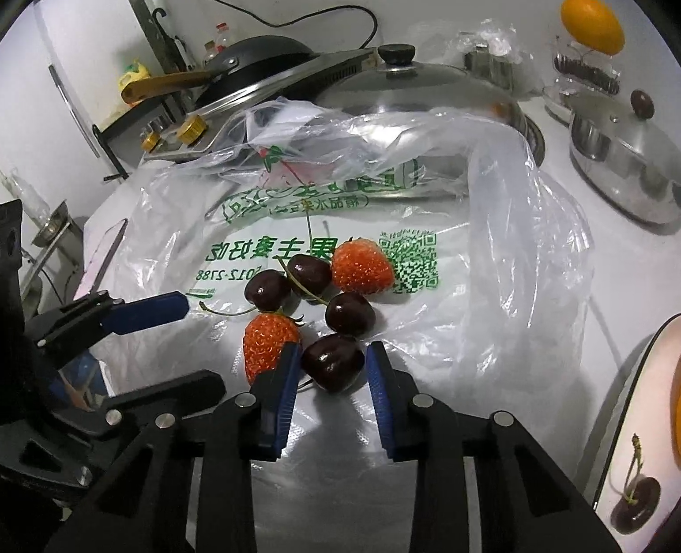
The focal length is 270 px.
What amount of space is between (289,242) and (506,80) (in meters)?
0.425

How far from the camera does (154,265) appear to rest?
0.569 ft

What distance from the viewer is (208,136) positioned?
0.255 metres

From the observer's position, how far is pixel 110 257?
30.9 cm

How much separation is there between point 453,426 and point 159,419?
0.089 meters

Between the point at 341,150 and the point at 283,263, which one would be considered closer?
the point at 341,150

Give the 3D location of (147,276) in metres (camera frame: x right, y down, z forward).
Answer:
(-0.145, -0.001, 0.167)

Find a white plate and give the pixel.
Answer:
[637,386]

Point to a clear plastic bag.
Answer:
(491, 254)

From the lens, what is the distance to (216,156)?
0.197 metres

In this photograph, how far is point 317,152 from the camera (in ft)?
0.555

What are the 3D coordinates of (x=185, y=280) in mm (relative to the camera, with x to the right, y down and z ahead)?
(-137, 3, 212)

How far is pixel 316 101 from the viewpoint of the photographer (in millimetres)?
272

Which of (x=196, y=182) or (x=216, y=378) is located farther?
(x=196, y=182)

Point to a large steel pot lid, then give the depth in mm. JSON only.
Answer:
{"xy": [425, 86], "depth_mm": 208}

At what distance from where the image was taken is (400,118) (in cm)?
13.0

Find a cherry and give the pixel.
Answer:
(637,505)

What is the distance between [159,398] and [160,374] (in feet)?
0.356

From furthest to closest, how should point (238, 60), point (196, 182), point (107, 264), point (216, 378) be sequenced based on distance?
point (238, 60), point (107, 264), point (196, 182), point (216, 378)

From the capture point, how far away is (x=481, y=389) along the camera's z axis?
0.109m

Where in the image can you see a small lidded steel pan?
(623, 157)

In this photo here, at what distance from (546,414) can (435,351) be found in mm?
71
